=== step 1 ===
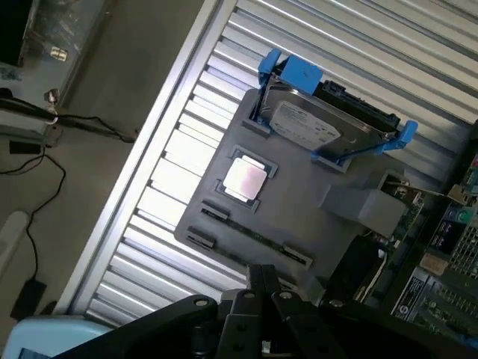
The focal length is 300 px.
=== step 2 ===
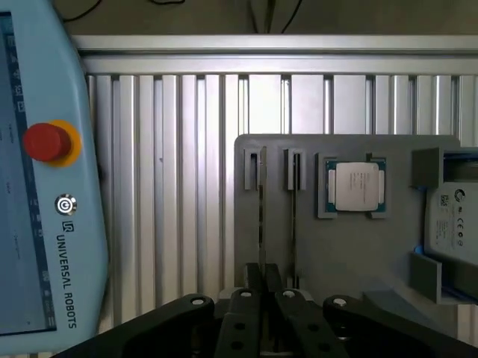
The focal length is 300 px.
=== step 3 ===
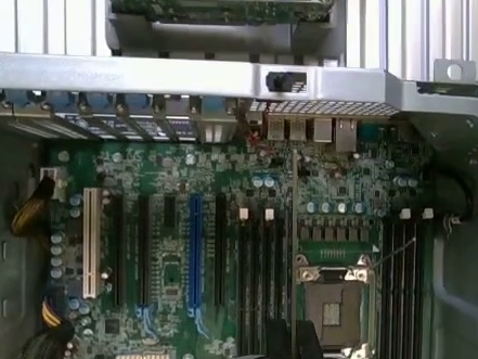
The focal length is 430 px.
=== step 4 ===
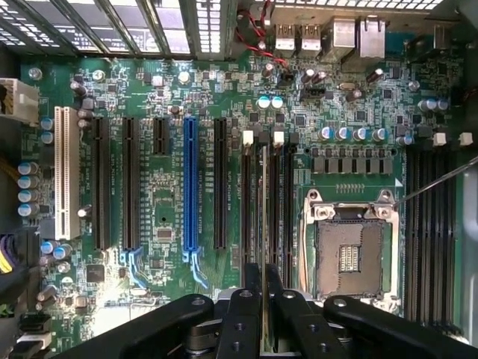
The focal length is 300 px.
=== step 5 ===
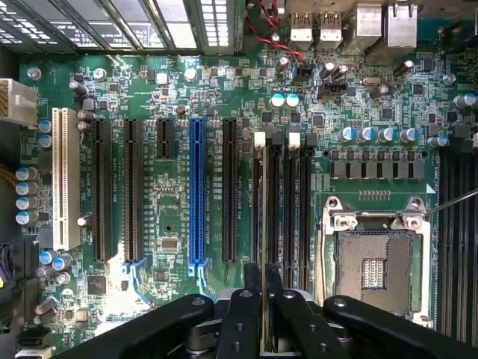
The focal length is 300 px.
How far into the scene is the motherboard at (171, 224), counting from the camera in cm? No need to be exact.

The camera's distance to the motherboard at (171, 224) comes out to 19 cm.

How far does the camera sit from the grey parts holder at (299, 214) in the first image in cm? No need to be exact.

Along the camera's viewing axis, the grey parts holder at (299, 214) in the first image is 36 cm out.

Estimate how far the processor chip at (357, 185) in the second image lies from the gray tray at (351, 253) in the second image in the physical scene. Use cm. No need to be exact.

The gray tray at (351, 253) in the second image and the processor chip at (357, 185) in the second image sit about 6 cm from each other.

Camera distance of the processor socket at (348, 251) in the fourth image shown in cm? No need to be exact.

Seen from the camera, the processor socket at (348, 251) in the fourth image shown lies at a depth of 22 cm.

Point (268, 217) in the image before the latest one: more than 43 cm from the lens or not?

No

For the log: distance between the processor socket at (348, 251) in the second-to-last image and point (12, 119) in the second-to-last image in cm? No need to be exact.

The actual distance between the processor socket at (348, 251) in the second-to-last image and point (12, 119) in the second-to-last image is close to 25 cm.

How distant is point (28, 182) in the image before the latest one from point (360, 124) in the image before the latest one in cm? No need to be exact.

The direct distance between point (360, 124) in the image before the latest one and point (28, 182) in the image before the latest one works out to 23 cm.

